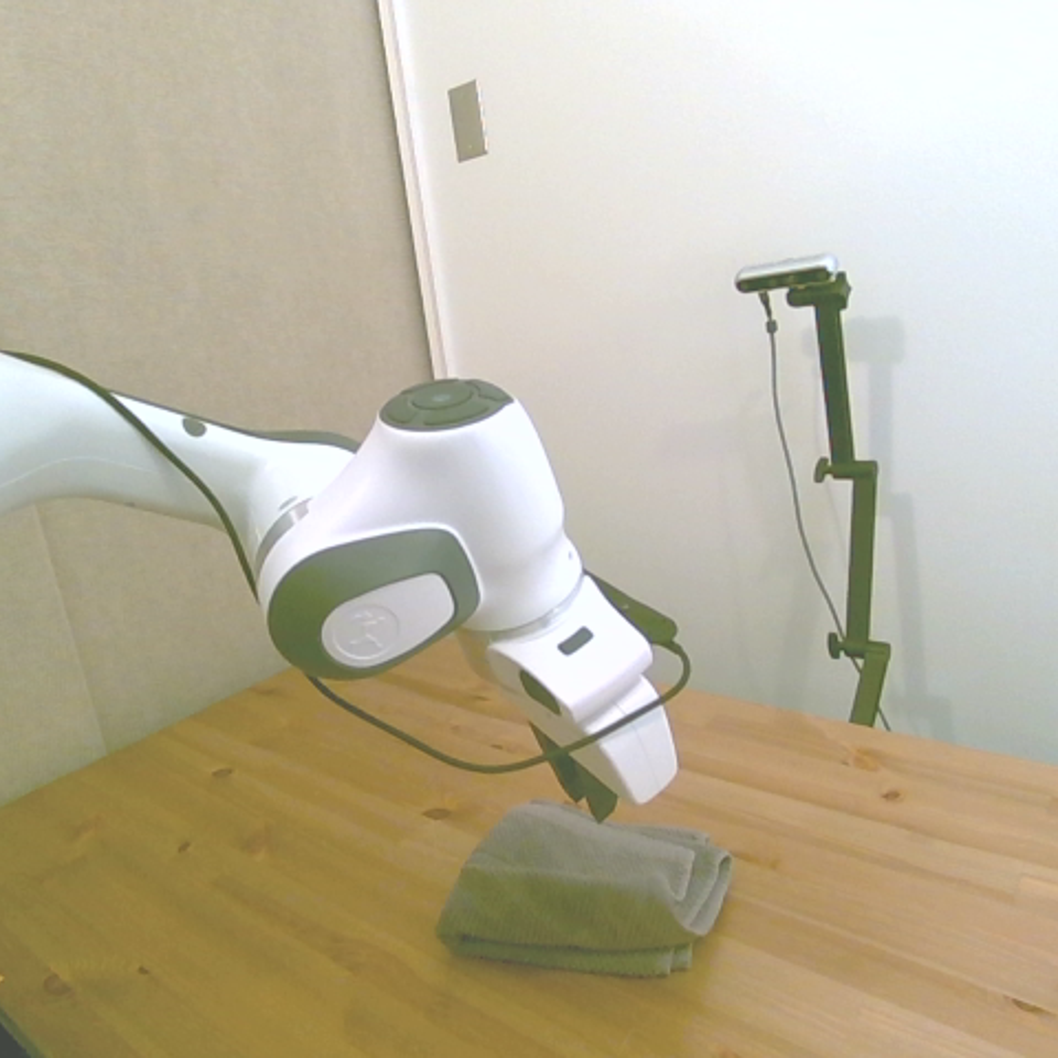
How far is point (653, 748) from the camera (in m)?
0.497
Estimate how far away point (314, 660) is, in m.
0.445
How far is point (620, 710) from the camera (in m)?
0.487
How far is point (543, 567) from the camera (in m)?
0.484
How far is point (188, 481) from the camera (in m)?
0.500
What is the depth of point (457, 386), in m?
0.461
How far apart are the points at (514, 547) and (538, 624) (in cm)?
5.5
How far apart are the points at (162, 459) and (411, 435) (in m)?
0.155
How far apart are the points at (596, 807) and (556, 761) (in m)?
0.042
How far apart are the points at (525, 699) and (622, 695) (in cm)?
10.4
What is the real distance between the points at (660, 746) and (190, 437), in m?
0.320
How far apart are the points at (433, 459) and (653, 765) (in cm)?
21.9
